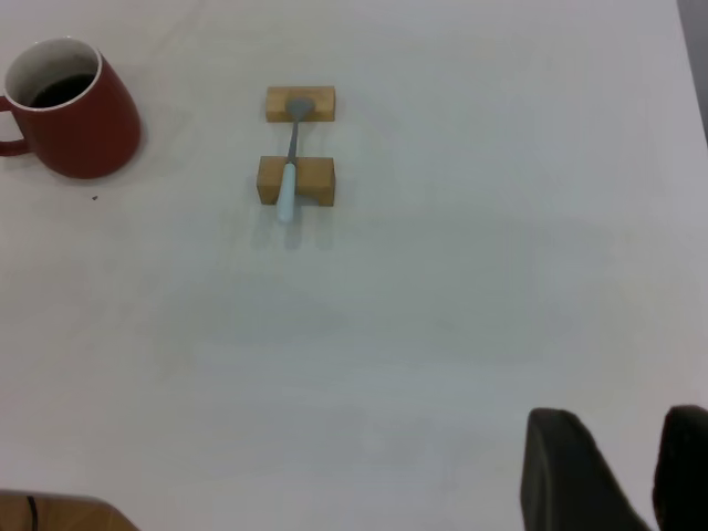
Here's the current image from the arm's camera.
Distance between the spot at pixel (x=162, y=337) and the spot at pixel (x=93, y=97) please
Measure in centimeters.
19.4 cm
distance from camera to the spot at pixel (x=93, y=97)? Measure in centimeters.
52.5 cm
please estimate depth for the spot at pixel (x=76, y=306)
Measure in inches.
20.7 in
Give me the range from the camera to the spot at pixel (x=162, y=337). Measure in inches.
20.0 in
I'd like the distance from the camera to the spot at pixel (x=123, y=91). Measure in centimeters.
56.6 cm
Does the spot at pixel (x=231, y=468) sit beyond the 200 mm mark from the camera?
Yes
